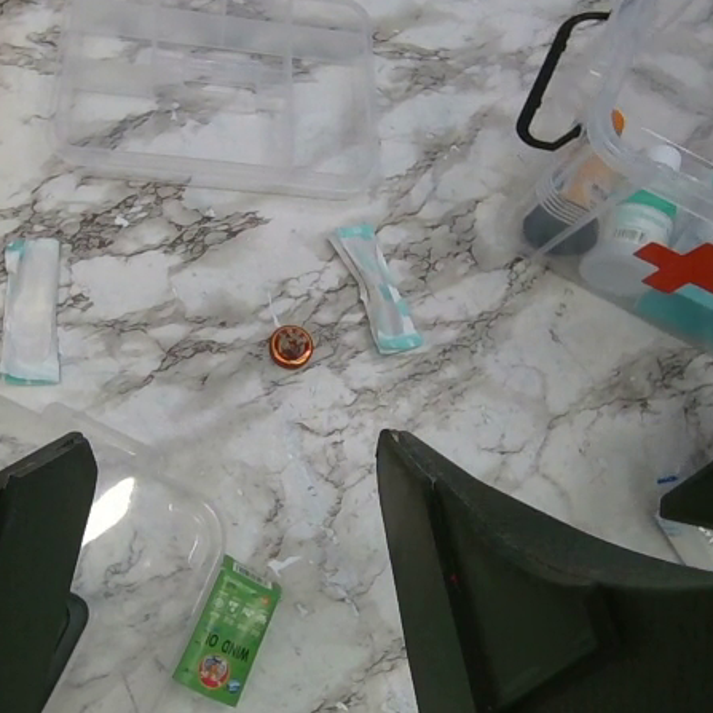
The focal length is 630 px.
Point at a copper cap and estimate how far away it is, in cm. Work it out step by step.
Position in the image: (291, 345)
Edges: (268, 347), (313, 347)
Apparent size = 313 - 268 = 45 px
Actual size ~ 2.6 cm
Depth = focal length * actual size / apparent size = 630 * 2.6 / 45 = 36.4 cm
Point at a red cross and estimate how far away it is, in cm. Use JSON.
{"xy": [689, 268], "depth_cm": 37.4}
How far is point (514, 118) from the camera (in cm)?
45.7
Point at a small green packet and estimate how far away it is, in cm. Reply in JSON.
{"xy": [227, 634], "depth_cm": 30.1}
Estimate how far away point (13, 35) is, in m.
0.413
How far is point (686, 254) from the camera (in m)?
0.366
